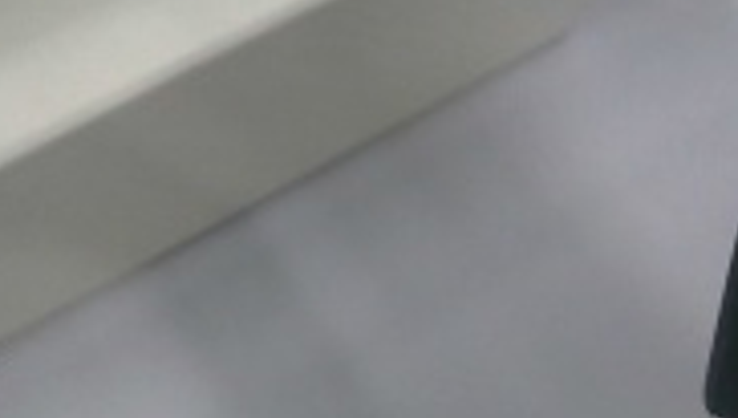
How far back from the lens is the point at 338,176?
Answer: 27.4 centimeters
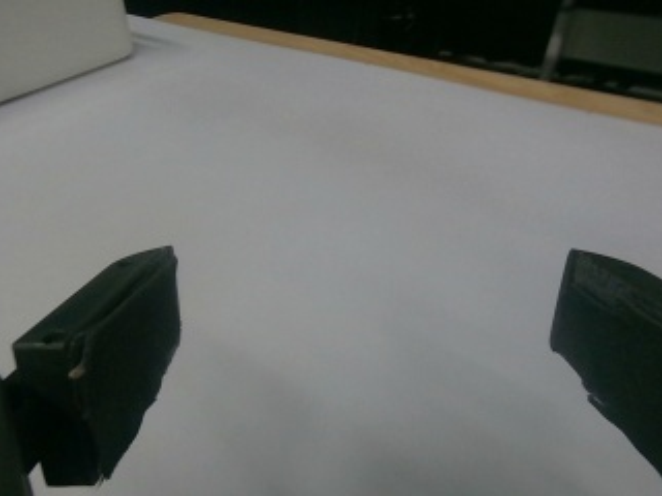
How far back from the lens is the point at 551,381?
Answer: 18.1 centimeters
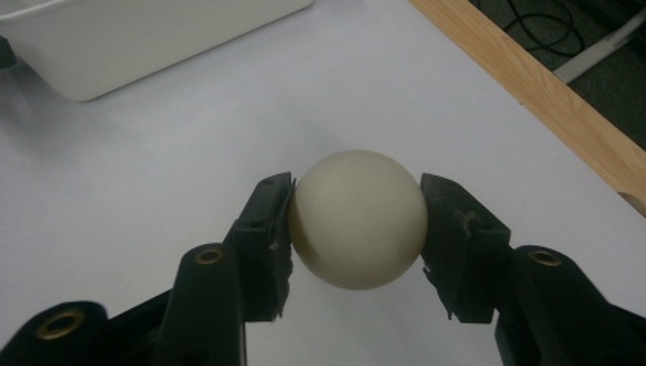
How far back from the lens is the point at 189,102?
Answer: 30.0 centimeters
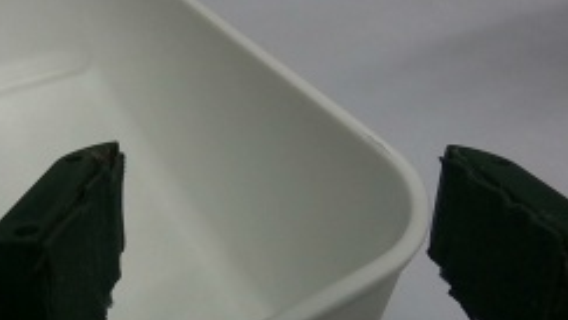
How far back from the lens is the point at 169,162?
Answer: 22.1 centimeters
